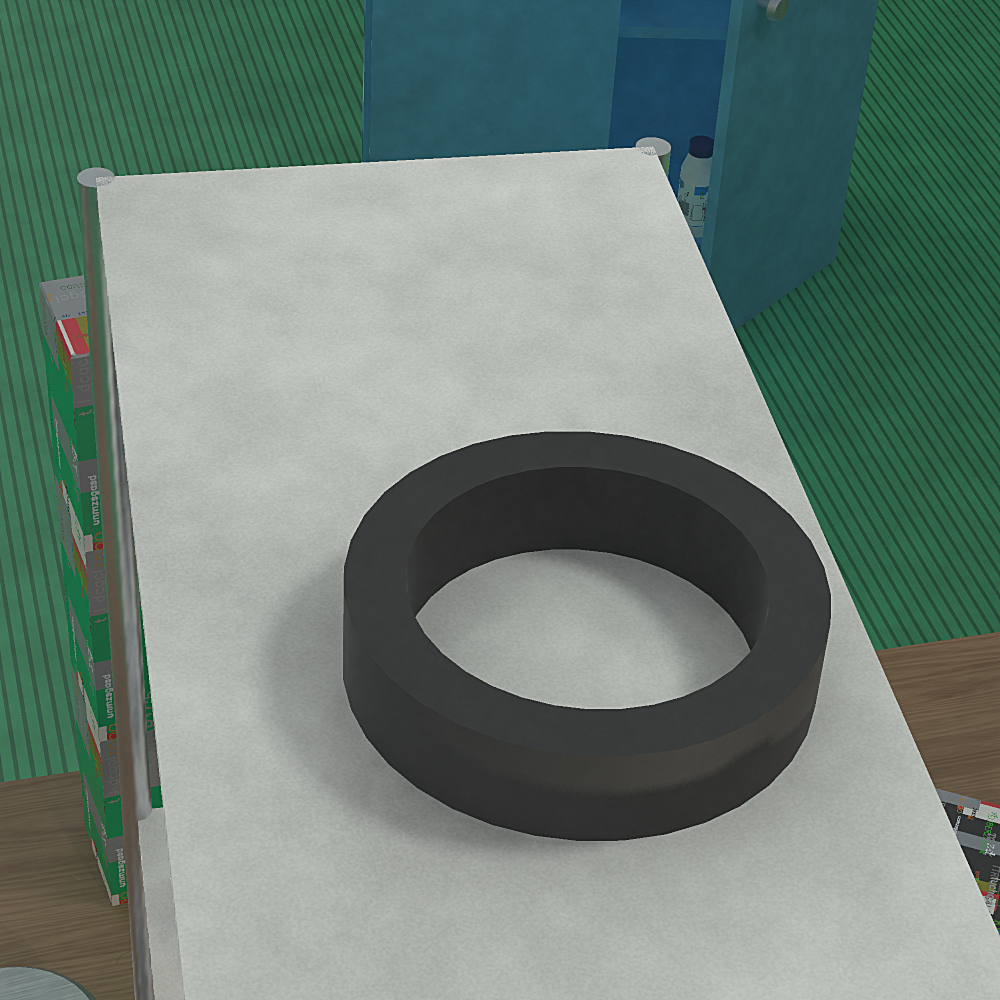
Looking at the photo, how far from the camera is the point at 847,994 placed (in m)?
0.458

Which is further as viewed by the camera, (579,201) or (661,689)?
(579,201)

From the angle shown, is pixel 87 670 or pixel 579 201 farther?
pixel 87 670

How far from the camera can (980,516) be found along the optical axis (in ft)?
8.305

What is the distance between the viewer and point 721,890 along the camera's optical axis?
47.6 centimetres

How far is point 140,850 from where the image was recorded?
812 mm

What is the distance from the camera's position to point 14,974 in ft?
3.423

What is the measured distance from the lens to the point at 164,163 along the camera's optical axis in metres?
2.978

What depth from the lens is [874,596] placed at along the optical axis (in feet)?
7.959

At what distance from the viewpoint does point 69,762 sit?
2196 millimetres

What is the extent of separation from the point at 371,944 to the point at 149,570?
0.117 metres

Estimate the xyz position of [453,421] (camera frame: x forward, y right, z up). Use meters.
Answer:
(0.587, -0.011, 0.019)

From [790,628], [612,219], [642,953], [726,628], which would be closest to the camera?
[642,953]

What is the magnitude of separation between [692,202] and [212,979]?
2.458 metres

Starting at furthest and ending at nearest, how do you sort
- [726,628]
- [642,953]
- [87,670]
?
[87,670]
[726,628]
[642,953]

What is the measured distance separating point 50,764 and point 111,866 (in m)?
1.116

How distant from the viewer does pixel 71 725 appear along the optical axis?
223.2 cm

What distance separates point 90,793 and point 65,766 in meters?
1.102

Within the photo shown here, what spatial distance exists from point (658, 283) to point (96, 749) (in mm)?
509

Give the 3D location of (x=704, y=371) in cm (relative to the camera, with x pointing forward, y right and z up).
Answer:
(60.8, 5.1, 3.2)

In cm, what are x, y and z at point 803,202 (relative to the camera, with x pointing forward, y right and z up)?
(274.9, 34.2, 33.5)

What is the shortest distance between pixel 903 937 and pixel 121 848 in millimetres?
679

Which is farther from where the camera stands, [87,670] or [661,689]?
[87,670]
